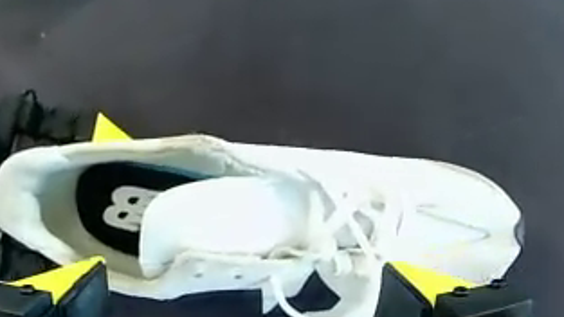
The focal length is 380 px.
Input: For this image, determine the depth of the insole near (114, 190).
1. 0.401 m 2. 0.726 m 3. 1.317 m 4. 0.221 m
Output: 4.
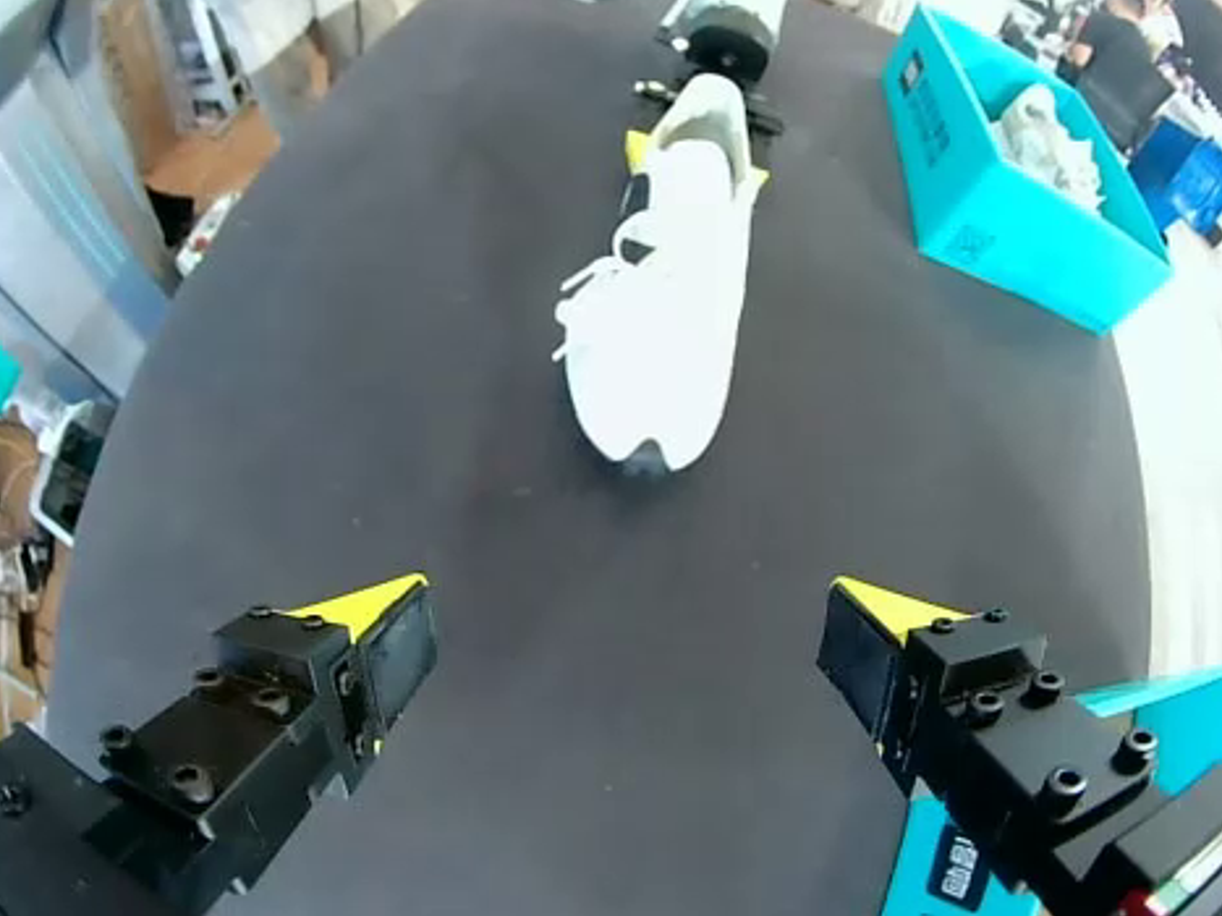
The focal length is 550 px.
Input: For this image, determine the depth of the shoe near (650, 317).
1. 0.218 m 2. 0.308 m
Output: 2.
